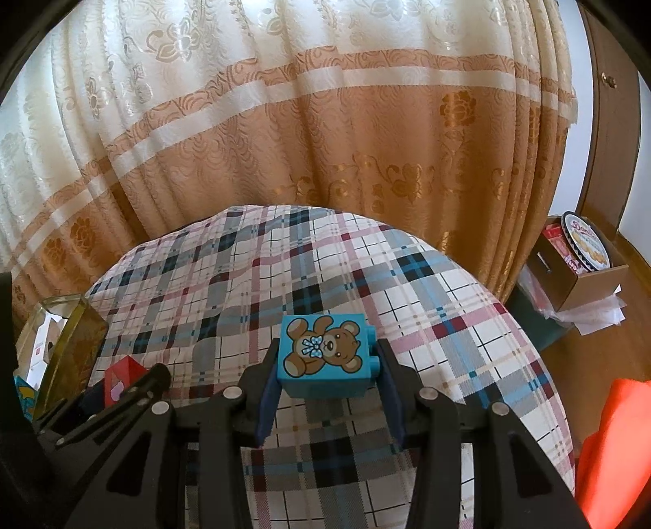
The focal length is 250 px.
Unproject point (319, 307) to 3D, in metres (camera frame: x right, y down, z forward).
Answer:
(-0.006, 0.018, 0.169)

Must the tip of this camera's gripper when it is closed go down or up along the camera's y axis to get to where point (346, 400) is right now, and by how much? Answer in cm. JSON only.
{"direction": "down", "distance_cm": 2.7}

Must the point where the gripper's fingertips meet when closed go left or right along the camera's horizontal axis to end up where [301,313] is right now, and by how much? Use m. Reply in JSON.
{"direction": "left", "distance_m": 0.020}

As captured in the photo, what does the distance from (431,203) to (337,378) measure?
1.567 feet

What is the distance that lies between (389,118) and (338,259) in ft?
1.015

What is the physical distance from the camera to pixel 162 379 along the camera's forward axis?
13.7cm

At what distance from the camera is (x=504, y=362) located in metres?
0.108

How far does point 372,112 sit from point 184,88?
292 millimetres

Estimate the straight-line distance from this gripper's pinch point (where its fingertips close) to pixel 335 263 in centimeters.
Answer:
8.0

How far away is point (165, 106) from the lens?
0.220 metres

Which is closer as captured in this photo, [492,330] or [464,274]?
[492,330]

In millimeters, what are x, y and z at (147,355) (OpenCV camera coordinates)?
(-157, 64, 167)

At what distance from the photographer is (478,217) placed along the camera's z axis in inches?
18.00

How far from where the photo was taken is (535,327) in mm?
583

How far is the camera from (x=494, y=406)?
0.207ft

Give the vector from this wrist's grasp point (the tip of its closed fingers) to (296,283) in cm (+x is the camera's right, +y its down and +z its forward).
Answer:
(-2.6, -3.4, 6.0)

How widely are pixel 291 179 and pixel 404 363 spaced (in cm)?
28.1

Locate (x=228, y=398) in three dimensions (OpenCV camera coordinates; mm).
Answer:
(-33, 40, 72)

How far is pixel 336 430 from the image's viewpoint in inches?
4.36

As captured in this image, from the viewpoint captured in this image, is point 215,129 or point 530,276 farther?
point 530,276

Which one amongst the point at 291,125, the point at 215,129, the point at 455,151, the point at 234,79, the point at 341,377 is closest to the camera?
the point at 341,377

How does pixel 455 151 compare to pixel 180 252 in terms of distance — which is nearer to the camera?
pixel 180 252

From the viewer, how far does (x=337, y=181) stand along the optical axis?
35.5 cm

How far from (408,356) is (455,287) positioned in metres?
0.060

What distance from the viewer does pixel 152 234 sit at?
36.0cm

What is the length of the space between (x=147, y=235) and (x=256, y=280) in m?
0.329

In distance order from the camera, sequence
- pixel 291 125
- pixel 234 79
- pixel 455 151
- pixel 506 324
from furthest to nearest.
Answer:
1. pixel 455 151
2. pixel 291 125
3. pixel 234 79
4. pixel 506 324
